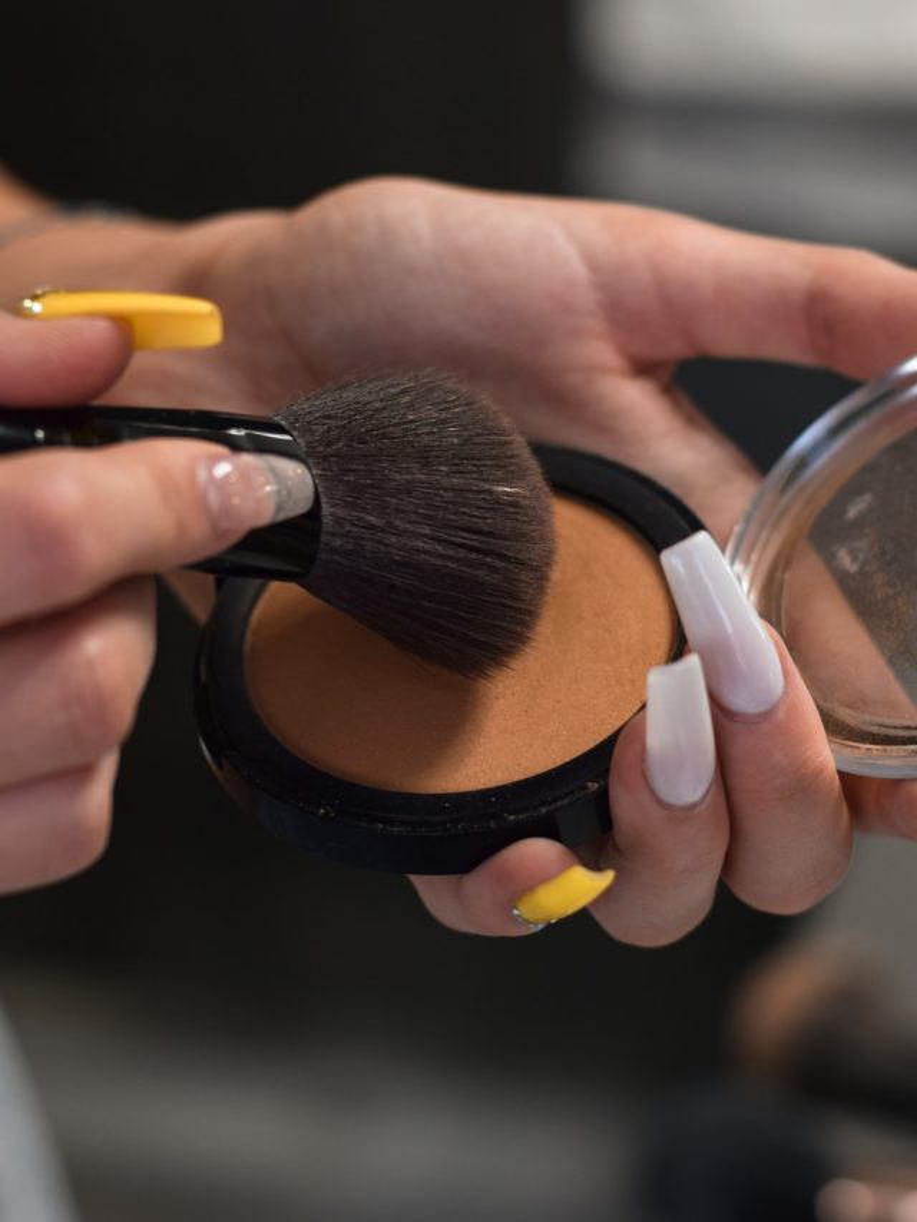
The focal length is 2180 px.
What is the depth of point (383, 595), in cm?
29.8
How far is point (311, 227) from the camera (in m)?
0.385
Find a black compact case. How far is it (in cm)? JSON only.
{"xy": [397, 812], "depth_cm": 29.4}
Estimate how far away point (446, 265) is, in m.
0.374
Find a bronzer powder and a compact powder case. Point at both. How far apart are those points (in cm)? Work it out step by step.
Bronzer powder: at (452, 711), depth ≈ 31.2 cm
Compact powder case: at (436, 727), depth ≈ 31.0 cm
Difference in the image plane ≈ 0.3 cm
Depth difference = 31.2 - 31.0 = 0.2 cm
Total distance = sqrt(difference in the image plane^2 + depth difference^2) = sqrt(0.3^2 + 0.2^2) = 0.4 cm
